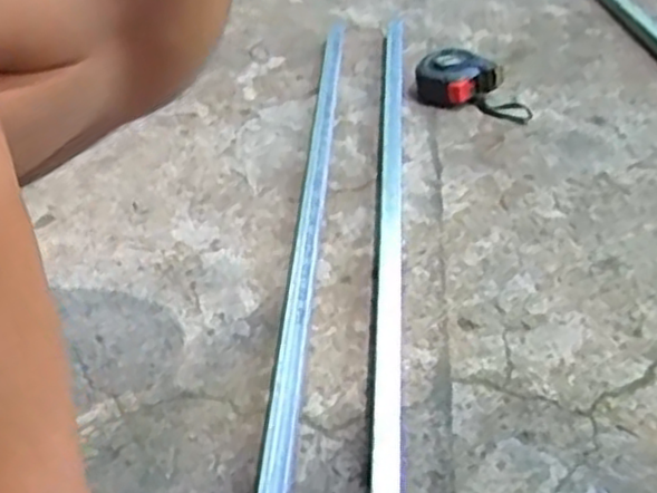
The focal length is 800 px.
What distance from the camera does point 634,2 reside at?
112.5 centimetres

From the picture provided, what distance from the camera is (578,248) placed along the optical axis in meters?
0.727

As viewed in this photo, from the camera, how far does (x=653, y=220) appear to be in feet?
2.488

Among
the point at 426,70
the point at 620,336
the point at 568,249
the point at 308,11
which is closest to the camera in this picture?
the point at 620,336

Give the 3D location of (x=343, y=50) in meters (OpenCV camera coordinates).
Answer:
(0.019, -0.256, 1.049)

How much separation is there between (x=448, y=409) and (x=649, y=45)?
2.170 ft

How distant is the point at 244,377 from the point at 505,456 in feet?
0.682

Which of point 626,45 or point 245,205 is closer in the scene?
point 245,205

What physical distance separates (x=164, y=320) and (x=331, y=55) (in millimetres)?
477

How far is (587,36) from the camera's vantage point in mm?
1050

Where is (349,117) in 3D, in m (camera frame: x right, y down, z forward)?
(0.024, -0.149, 0.926)

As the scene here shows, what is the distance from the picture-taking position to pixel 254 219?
78.6cm

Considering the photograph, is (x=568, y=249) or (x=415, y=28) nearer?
(x=568, y=249)

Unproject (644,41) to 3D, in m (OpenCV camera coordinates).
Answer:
(0.403, -0.261, 1.034)

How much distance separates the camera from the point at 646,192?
787mm

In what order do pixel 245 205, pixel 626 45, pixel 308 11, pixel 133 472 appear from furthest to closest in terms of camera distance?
pixel 308 11, pixel 626 45, pixel 245 205, pixel 133 472

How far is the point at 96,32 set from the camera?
1.257ft

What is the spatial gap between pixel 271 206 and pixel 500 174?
0.238m

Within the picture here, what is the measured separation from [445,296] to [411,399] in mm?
122

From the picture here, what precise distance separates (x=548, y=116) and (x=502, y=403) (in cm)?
41.5

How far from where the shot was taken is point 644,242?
73.3cm

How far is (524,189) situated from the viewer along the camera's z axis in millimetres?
808

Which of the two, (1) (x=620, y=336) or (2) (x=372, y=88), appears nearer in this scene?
(1) (x=620, y=336)
